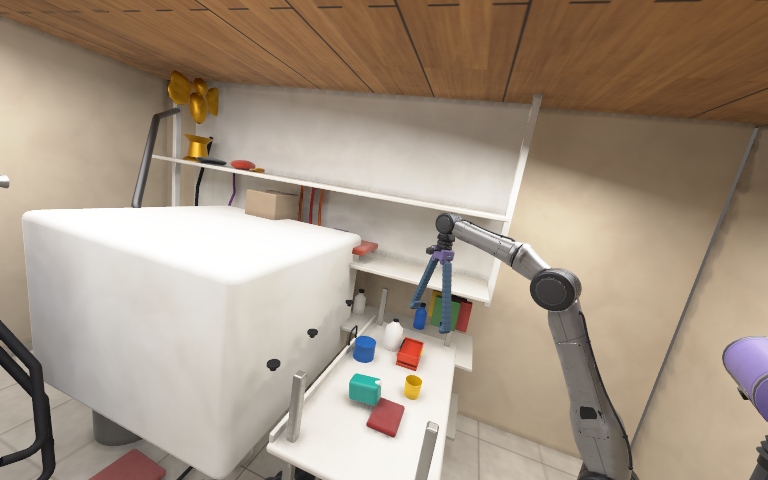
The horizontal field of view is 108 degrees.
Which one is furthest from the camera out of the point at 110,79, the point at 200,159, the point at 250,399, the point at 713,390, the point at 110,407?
the point at 110,79

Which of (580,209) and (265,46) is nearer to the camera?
(265,46)

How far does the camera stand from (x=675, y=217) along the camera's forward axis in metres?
1.950

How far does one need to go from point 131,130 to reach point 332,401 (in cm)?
340.4

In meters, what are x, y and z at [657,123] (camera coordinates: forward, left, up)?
(1.911, -1.848, 0.787)

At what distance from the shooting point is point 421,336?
2.277 metres

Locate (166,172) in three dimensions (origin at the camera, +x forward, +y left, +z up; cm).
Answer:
(334.5, 257.2, 79.8)

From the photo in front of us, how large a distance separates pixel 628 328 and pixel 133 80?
16.357 feet

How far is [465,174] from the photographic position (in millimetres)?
2277

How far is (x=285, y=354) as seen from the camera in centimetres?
155.6

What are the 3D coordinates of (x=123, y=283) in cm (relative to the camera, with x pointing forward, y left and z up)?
(128.6, 118.5, -19.8)

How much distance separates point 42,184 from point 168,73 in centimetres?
149.3

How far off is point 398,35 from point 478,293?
1.611m

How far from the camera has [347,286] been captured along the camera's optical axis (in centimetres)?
222.5

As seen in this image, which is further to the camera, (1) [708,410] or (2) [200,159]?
(2) [200,159]

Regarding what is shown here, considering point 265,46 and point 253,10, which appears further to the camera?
point 265,46

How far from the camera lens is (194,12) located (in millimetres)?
1541

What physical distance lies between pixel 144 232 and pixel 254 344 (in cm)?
81.7

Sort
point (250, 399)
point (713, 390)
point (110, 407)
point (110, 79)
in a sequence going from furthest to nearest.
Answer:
point (110, 79)
point (713, 390)
point (110, 407)
point (250, 399)

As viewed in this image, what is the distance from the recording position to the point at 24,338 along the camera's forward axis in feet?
8.242

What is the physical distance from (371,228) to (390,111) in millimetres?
1015

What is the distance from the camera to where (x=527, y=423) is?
2.448m

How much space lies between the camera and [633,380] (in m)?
2.159
